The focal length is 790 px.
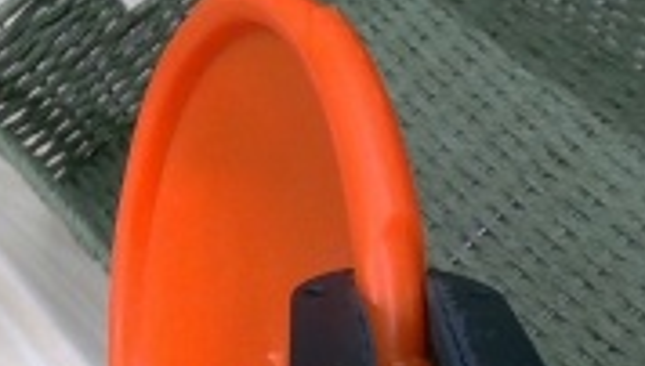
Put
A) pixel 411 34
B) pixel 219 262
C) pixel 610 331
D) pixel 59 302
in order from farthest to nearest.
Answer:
1. pixel 411 34
2. pixel 59 302
3. pixel 610 331
4. pixel 219 262

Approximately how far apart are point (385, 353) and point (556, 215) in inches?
12.19

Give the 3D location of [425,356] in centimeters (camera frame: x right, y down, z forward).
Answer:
(1.2, 2.1, 9.1)

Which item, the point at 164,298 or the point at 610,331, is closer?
the point at 164,298

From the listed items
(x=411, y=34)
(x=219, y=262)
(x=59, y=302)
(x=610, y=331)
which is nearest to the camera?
(x=219, y=262)

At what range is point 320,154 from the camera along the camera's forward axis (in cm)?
17.4

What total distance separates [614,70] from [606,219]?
0.273 ft

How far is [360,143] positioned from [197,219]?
126 mm

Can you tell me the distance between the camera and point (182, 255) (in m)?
0.226

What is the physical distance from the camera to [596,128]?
0.400m

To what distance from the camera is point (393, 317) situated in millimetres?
92

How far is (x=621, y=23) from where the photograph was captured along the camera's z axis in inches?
15.37

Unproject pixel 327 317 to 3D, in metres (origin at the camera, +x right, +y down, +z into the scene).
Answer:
(0.001, 0.015, 0.089)

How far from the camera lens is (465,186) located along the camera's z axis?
39.8 centimetres

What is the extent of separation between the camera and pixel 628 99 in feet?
1.319

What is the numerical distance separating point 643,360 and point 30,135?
1.025 ft

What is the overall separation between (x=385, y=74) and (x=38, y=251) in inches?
8.47

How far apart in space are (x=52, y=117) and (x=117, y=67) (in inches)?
1.68

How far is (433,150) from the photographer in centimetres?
41.2

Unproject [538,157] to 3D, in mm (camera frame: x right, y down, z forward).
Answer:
(107, -12, 398)

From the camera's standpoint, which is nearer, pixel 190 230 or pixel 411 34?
pixel 190 230

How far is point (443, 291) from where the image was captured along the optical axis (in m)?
0.094

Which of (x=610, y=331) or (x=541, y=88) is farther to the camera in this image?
(x=541, y=88)
